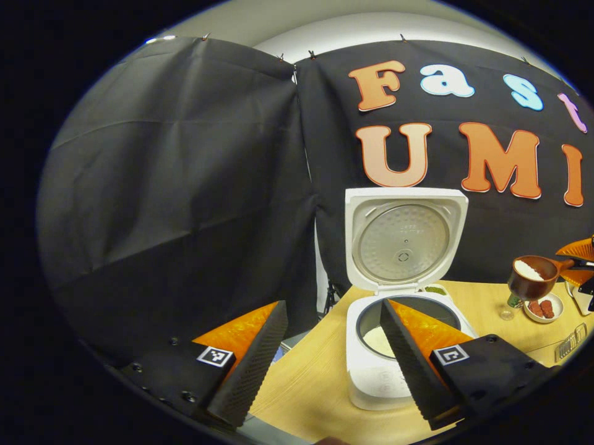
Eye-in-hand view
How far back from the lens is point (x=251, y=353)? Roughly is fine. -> Roughly 8cm
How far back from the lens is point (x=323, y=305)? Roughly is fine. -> Roughly 128cm
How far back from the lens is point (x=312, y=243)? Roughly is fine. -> Roughly 109cm
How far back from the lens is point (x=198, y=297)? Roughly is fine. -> Roughly 56cm
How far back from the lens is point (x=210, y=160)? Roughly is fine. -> Roughly 58cm
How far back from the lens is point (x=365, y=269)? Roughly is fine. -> Roughly 38cm
